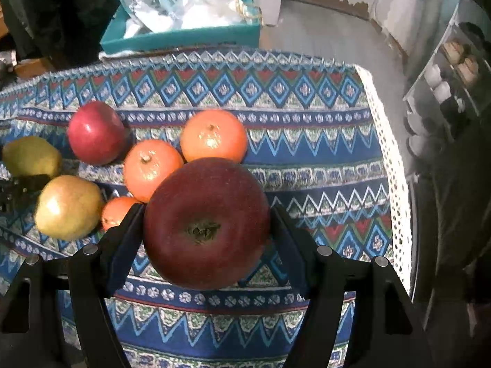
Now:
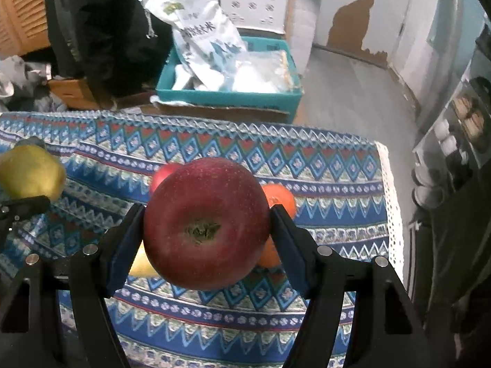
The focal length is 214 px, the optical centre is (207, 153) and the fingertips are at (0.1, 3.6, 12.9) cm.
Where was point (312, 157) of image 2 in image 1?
[271, 80]
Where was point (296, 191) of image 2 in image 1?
[252, 123]
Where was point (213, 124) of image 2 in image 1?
[149, 61]
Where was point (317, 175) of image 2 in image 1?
[279, 101]
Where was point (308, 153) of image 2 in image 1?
[265, 77]
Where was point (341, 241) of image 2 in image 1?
[321, 185]
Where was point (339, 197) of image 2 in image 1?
[312, 128]
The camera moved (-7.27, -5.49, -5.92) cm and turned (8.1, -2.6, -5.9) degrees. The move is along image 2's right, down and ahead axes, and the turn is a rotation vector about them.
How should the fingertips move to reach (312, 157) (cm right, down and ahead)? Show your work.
Match in image 1: (271, 80)
Lens distortion: too large to triangulate
Depth ≈ 32.9 cm
Right of the camera ≈ 17.5 cm
Down from the camera ≈ 0.6 cm
Offset = (right, down, depth) - fingertips = (17.5, 0.6, 32.9) - (0.1, 3.6, 12.9) = (17.4, -3.0, 20.0) cm
Would the fingertips close on that exact spot? no
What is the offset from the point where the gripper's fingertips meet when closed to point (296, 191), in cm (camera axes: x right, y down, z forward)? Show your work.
Match in image 1: (252, 123)
Lens distortion: too large to triangulate
Depth ≈ 31.1 cm
Right of the camera ≈ 13.9 cm
Down from the camera ≈ 6.0 cm
Offset = (right, down, depth) - fingertips = (13.9, 6.0, 31.1) - (0.1, 3.6, 12.9) = (13.8, 2.4, 18.2) cm
Would the fingertips close on that exact spot? no
